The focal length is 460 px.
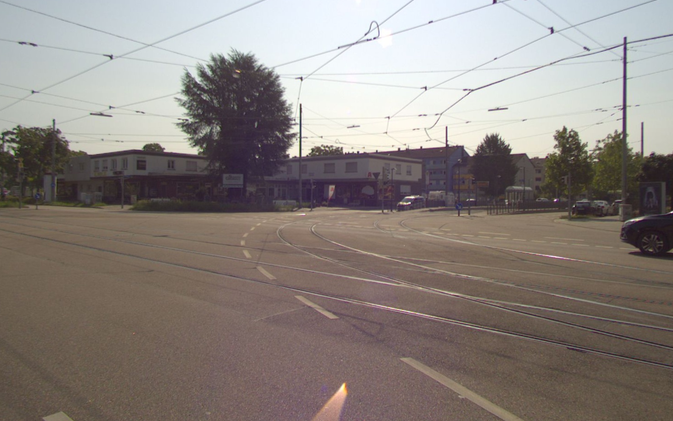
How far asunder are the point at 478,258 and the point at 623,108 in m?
25.6

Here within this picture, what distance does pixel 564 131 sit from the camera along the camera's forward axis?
3844cm

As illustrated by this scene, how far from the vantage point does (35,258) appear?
10.6 meters

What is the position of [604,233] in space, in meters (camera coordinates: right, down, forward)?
(13.11, 1.06, 22.48)

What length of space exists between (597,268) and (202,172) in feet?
207

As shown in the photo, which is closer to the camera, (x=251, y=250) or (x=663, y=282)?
(x=663, y=282)

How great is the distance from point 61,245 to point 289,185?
58149 millimetres

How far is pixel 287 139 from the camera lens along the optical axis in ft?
190

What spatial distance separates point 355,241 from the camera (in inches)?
615

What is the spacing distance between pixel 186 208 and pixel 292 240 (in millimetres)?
31291

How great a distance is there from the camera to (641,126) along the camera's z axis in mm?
58414

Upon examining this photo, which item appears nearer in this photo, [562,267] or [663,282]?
[663,282]

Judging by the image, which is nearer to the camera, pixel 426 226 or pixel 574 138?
pixel 426 226

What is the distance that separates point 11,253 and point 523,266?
1251 cm

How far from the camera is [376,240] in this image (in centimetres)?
1648

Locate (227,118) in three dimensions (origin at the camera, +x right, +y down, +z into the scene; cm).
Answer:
(-1252, -1025, 5207)

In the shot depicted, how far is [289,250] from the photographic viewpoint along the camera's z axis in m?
12.9

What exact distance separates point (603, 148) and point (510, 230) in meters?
36.3

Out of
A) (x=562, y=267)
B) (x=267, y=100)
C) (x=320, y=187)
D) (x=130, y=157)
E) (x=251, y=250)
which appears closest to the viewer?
(x=562, y=267)

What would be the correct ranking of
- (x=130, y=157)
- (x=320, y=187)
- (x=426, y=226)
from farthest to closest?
(x=320, y=187), (x=130, y=157), (x=426, y=226)

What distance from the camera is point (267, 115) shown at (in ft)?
179

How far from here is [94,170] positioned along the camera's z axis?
223ft

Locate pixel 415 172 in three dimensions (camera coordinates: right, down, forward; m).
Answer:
(12.36, -5.82, 71.15)
